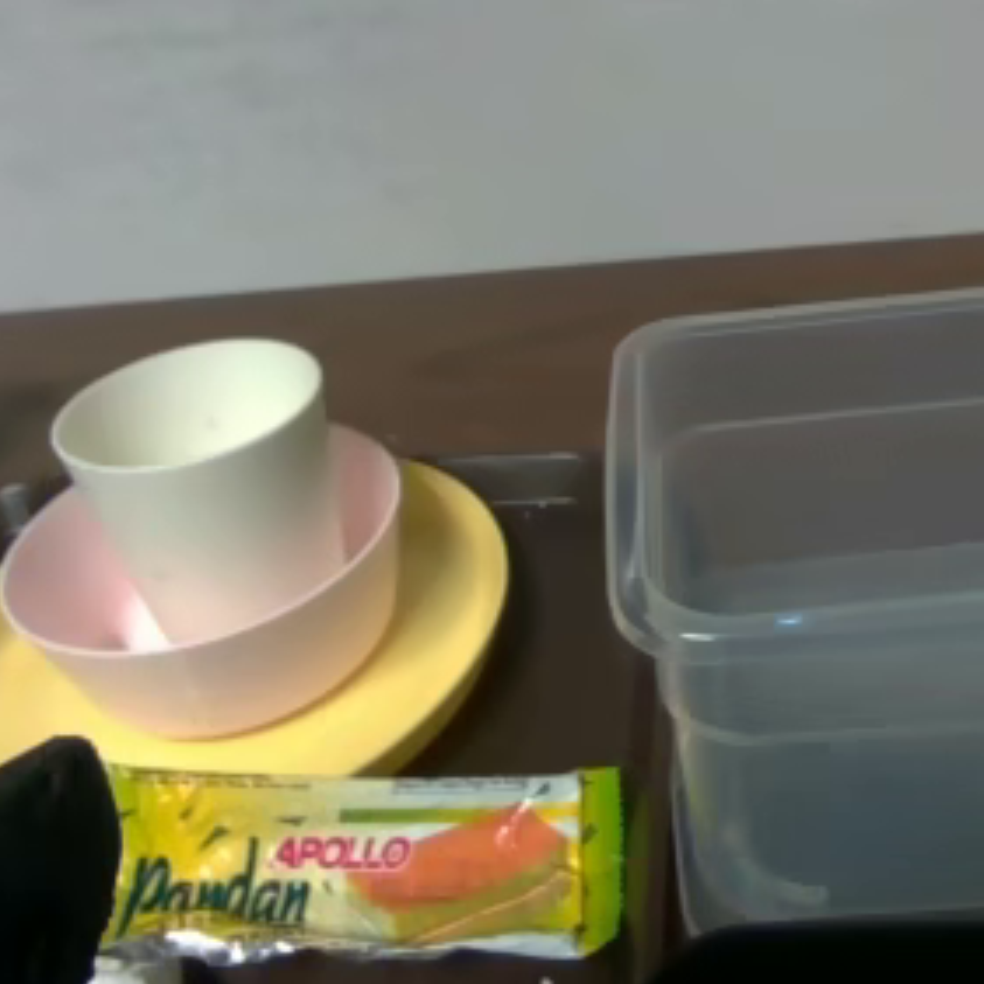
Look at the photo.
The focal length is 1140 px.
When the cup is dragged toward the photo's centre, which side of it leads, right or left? Right.
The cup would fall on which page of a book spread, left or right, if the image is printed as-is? Left.
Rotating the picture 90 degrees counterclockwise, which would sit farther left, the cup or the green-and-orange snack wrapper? The cup.
